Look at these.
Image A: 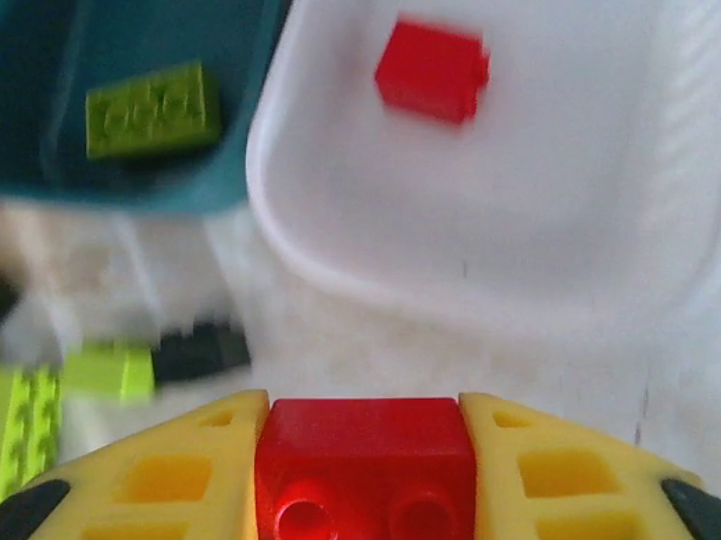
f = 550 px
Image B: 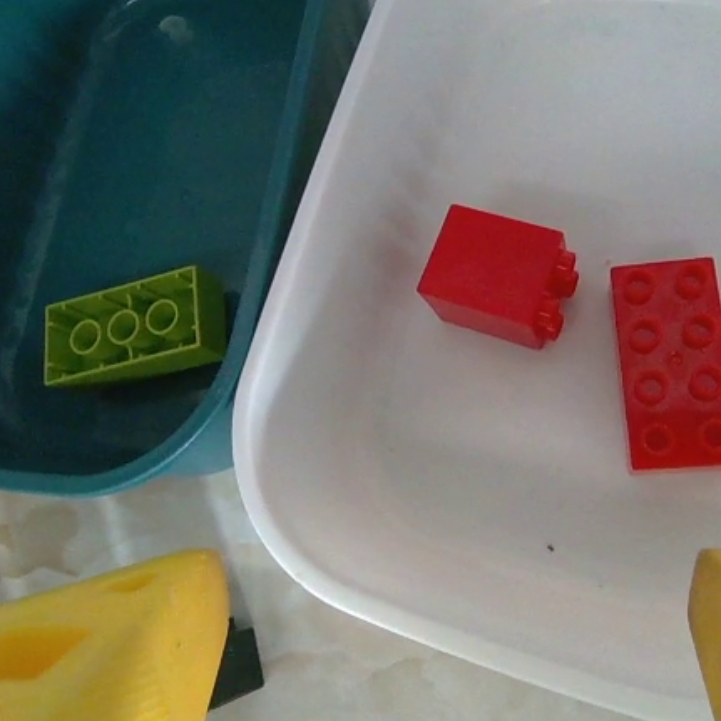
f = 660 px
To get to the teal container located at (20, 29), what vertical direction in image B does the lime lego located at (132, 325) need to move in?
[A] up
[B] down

[A] up

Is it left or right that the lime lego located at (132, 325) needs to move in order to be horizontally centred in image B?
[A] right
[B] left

[A] right

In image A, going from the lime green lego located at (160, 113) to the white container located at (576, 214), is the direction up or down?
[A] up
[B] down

[B] down

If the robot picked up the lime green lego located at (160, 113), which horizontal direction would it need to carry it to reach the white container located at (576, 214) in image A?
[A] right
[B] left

[A] right

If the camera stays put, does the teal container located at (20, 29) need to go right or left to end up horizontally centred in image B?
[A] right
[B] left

[A] right

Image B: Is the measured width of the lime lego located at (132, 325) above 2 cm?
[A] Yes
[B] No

[A] Yes

